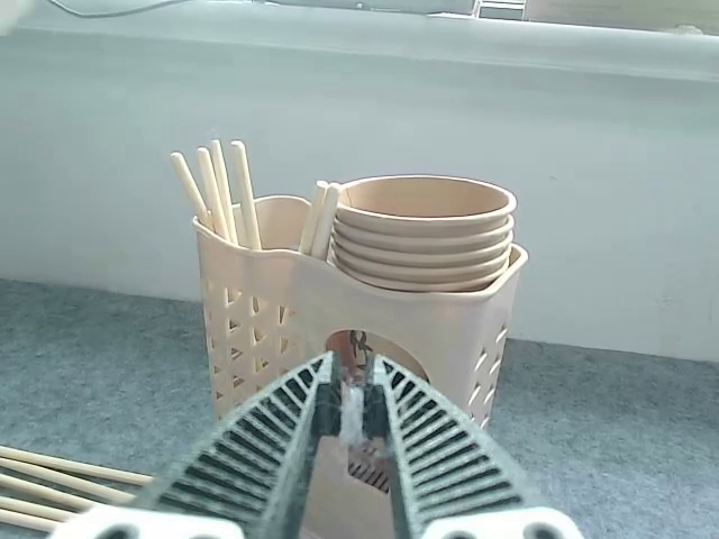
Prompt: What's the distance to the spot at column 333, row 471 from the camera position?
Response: Maybe 9.4 inches.

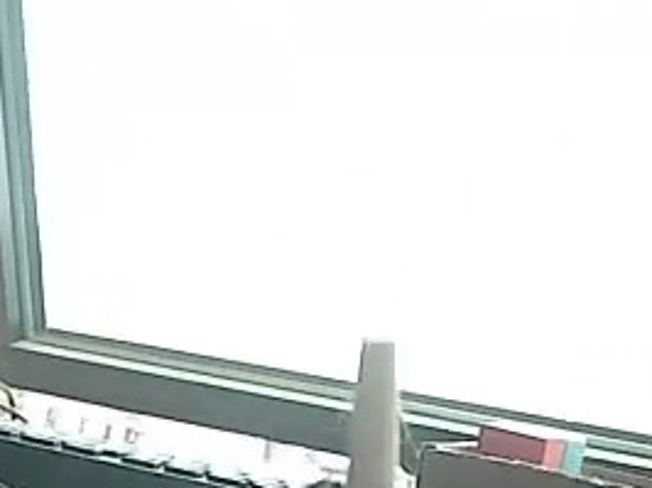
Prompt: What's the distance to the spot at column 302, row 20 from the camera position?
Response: Maybe 29.7 inches.

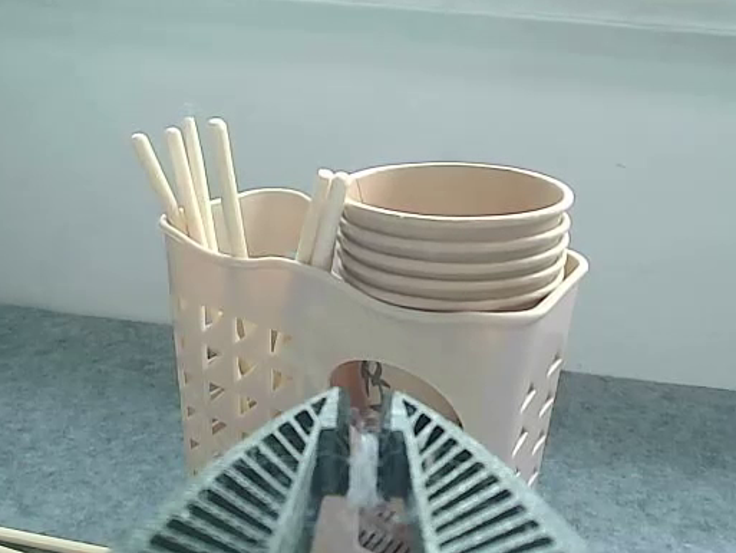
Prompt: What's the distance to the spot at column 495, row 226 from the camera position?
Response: Maybe 6.8 inches.

